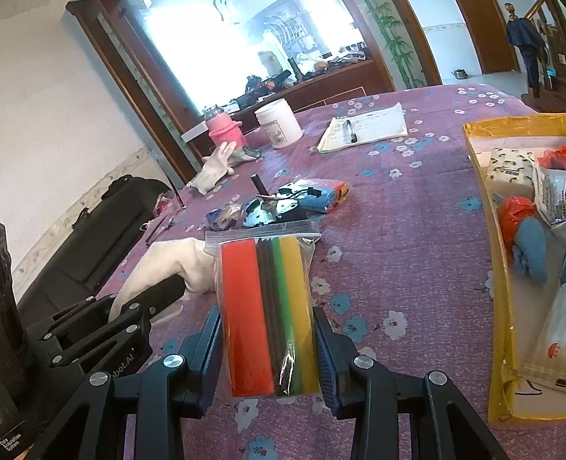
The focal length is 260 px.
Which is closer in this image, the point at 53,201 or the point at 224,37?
the point at 53,201

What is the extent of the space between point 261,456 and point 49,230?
1.64 meters

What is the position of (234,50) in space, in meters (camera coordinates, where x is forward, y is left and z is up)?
(1.272, 0.270, 1.109)

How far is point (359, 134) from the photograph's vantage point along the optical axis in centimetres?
45.1

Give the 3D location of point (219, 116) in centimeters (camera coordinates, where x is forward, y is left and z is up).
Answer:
(62.3, 16.4, 30.7)

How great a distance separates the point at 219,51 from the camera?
1.30 metres

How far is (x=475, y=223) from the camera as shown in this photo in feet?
0.59

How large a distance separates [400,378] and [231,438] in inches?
5.21

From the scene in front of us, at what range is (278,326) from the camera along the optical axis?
103mm

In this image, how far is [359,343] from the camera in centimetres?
15.6

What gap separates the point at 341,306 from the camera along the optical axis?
0.617ft

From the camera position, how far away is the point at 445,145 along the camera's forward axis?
30.0 centimetres

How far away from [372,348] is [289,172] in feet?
1.18

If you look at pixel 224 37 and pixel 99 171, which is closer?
pixel 224 37

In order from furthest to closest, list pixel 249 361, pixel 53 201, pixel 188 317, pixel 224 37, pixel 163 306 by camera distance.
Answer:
1. pixel 224 37
2. pixel 53 201
3. pixel 188 317
4. pixel 163 306
5. pixel 249 361

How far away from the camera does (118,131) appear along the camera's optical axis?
59.56 inches

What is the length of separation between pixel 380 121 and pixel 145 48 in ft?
5.57

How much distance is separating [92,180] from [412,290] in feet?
5.93

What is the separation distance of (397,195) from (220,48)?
1.59 metres

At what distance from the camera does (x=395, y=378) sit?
6.9cm

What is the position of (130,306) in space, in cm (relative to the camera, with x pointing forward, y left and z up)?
(13.3, 9.3, -4.7)

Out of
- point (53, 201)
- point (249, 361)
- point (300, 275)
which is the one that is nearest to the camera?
point (249, 361)

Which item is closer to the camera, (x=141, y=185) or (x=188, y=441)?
(x=188, y=441)
